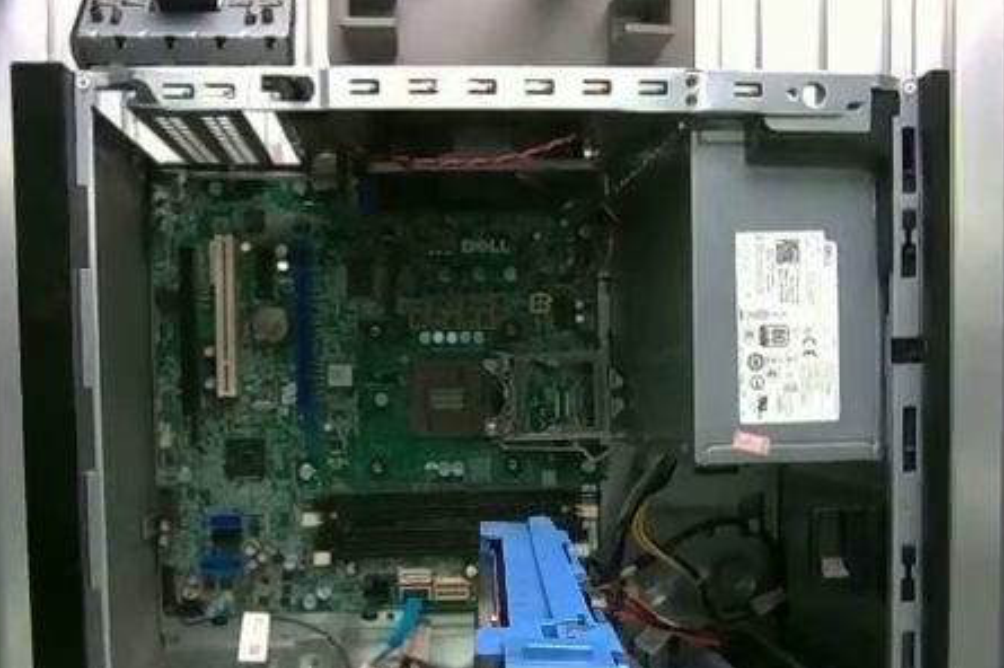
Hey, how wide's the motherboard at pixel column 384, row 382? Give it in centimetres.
24.5
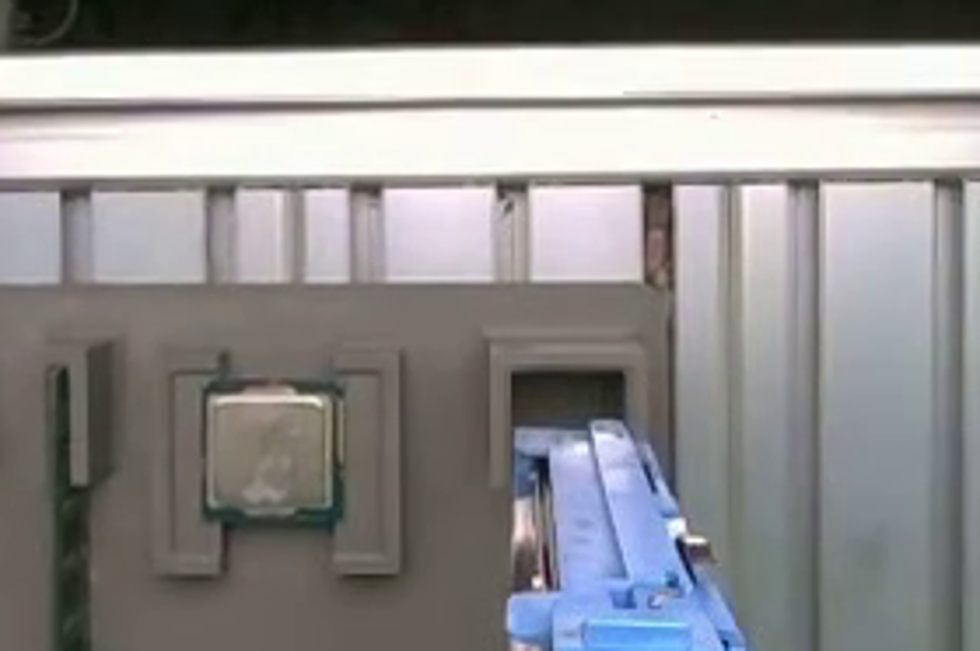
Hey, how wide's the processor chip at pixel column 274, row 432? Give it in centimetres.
3.5
